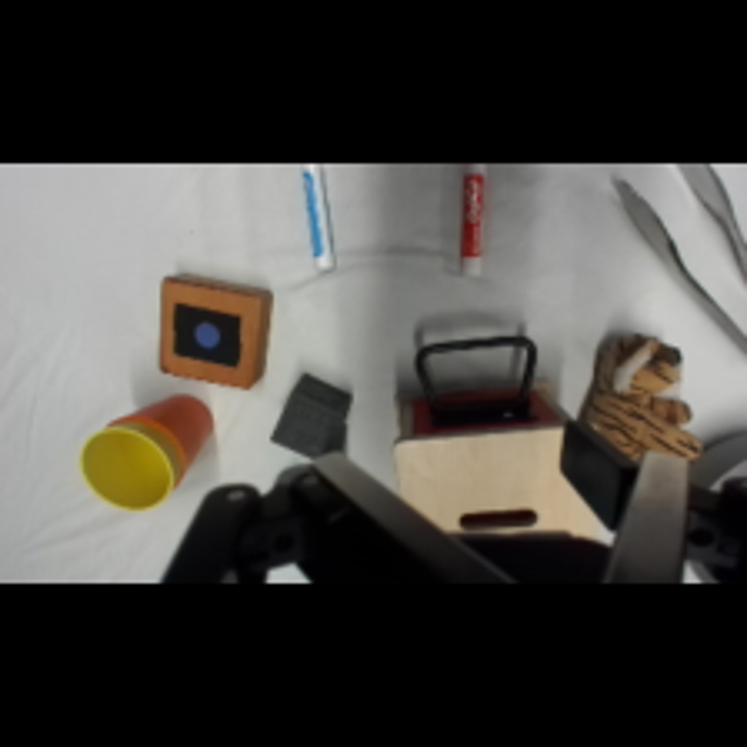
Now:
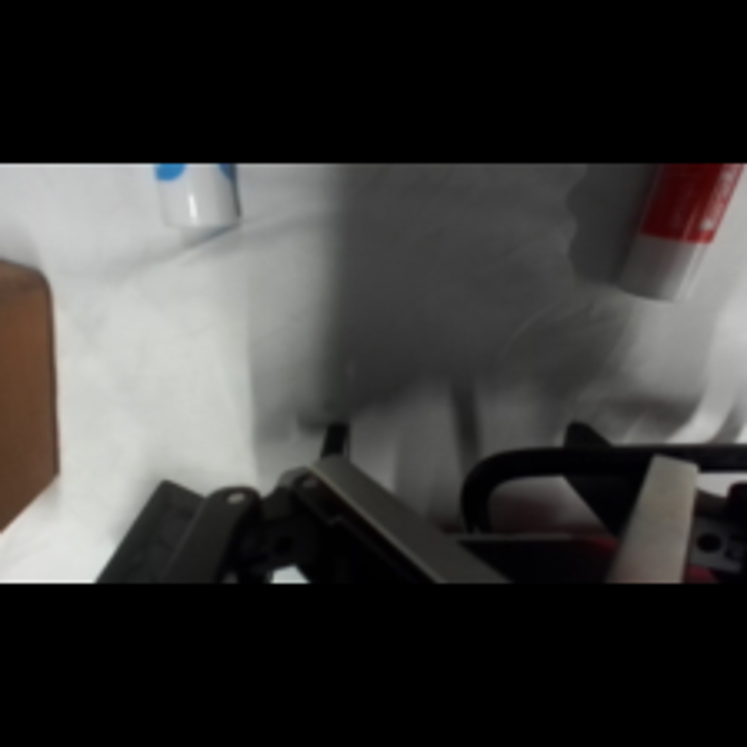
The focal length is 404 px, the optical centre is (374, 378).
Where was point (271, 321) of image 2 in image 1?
[346, 298]
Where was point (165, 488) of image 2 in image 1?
[304, 377]
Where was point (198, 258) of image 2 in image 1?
[322, 279]
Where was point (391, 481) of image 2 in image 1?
[395, 361]
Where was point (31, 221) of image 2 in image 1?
[271, 273]
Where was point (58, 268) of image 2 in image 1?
[277, 287]
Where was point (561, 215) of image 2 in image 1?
[436, 252]
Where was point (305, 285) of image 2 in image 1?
[356, 284]
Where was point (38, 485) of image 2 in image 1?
[261, 370]
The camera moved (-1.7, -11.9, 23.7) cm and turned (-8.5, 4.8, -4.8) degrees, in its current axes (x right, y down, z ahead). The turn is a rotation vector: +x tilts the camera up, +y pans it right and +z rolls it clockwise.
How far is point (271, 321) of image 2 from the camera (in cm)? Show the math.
In image 1: (346, 298)
Lens distortion: small
Corrected for the turn = (346, 298) rotated by (8.5, -4.8, 4.8) degrees = (320, 229)
Shift in y = 229 - 321 = -92 px
Pixels from centre = 229 - 378 = -149 px
Depth = (focal length × move down - pixels from centre × move ahead) / shift = (404 × (-11.9) - (-149) × 23.7) / (-92) = (-4807.6 - (-3531.3)) / (-92) = -1276.3 / (-92) = 13.9 cm
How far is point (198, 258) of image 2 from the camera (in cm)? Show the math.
In image 1: (322, 279)
Lens distortion: small
Corrected for the turn = (322, 279) rotated by (8.5, -4.8, 4.8) degrees = (295, 205)
Shift in x = 295 - 198 = 97 px
Pixels from centre = 295 - 374 = -79 px
Depth = (focal length × move right - pixels from centre × move ahead) / shift = (404 × (-1.7) - (-79) × 23.7) / 97 = (-686.8 - (-1872.3)) / 97 = 1185.5 / 97 = 12.2 cm
